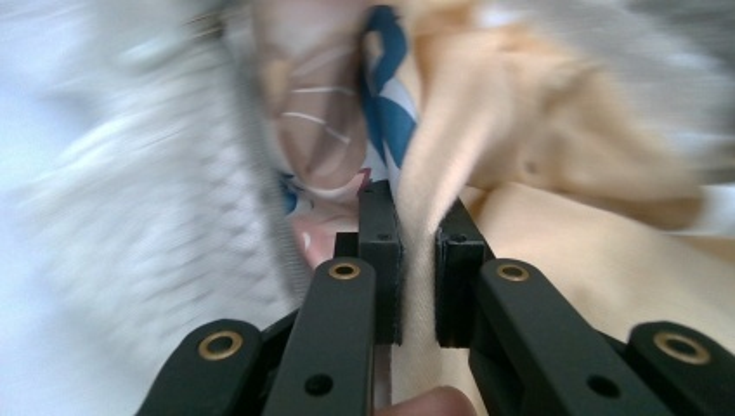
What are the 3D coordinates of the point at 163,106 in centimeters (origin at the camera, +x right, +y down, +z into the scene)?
(-7.8, -3.9, 14.4)

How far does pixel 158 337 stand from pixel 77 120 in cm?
8.5

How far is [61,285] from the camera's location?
10.8cm

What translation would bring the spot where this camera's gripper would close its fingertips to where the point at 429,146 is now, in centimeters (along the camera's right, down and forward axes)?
(0.5, -2.2, -1.7)

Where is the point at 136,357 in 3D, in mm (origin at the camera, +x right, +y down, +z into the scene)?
(-64, 42, 104)

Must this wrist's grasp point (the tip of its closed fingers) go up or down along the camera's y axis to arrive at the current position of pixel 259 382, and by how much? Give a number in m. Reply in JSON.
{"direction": "down", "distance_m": 0.021}

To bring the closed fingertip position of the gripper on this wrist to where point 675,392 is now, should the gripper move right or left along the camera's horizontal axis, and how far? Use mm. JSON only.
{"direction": "right", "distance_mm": 31}

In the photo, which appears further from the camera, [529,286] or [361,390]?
[529,286]

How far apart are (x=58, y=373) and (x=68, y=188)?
0.06m

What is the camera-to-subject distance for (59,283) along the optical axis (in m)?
0.11

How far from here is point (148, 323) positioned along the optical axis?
4.33 inches

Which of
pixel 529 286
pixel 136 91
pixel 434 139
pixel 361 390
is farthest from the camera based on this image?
pixel 136 91

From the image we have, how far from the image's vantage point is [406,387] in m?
0.08

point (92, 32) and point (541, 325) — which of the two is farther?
point (92, 32)

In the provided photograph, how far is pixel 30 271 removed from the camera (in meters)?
0.11

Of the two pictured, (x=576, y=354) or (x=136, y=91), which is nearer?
(x=576, y=354)

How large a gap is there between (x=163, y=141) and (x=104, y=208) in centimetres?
3.1

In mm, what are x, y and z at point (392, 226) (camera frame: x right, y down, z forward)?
(6, 4, 85)

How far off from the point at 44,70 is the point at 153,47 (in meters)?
0.04

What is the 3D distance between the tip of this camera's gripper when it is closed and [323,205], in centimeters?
2.5

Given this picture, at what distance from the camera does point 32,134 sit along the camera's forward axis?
0.13 m

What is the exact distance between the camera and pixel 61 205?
11.8 centimetres

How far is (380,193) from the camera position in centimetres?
10.2

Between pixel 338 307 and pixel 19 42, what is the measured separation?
169mm

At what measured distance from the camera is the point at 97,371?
100 mm

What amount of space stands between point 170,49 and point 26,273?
10.0 centimetres

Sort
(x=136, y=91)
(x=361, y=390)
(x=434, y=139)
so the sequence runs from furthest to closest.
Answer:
(x=136, y=91), (x=434, y=139), (x=361, y=390)
